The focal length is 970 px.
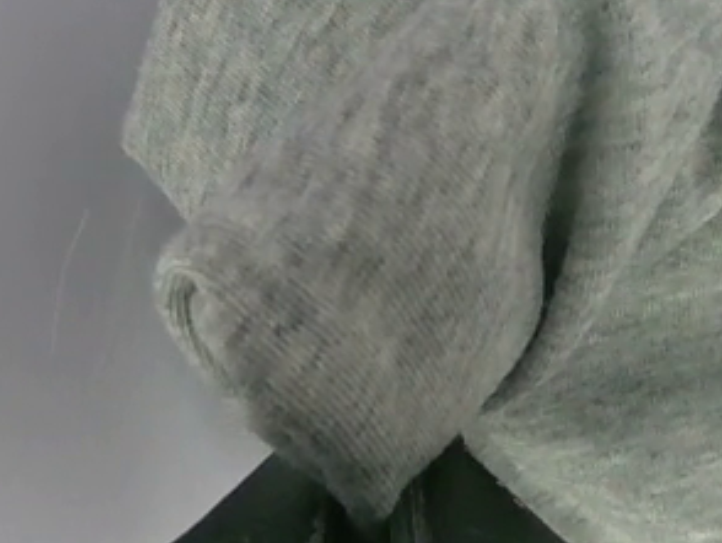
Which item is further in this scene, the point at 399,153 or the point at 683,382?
the point at 683,382

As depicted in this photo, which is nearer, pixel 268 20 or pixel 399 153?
pixel 399 153

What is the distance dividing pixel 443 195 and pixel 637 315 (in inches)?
2.06

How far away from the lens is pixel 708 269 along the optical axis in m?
0.142

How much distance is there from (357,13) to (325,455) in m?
0.061

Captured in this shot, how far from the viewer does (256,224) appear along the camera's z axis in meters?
0.098

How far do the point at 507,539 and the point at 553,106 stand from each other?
55 millimetres

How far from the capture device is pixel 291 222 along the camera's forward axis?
97mm

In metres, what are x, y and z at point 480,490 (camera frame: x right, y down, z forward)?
(0.012, 0.021, 0.094)

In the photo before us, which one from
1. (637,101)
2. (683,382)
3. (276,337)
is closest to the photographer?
(276,337)

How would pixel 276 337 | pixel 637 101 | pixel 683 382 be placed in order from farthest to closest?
1. pixel 683 382
2. pixel 637 101
3. pixel 276 337

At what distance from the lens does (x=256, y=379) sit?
9.3cm

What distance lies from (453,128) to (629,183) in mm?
28

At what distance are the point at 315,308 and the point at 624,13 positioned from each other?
0.176 ft

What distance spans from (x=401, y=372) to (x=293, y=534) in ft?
0.079

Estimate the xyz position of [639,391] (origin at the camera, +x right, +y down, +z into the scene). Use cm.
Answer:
(4.2, 1.8, 14.4)

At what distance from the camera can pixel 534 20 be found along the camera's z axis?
0.111m

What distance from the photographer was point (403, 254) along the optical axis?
0.101m

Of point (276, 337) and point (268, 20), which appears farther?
point (268, 20)

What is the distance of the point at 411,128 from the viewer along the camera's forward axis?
10.4 centimetres

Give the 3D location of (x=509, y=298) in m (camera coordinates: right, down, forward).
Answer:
(0.017, 0.003, 0.113)

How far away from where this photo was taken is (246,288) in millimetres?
93

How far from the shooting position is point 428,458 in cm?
10.1
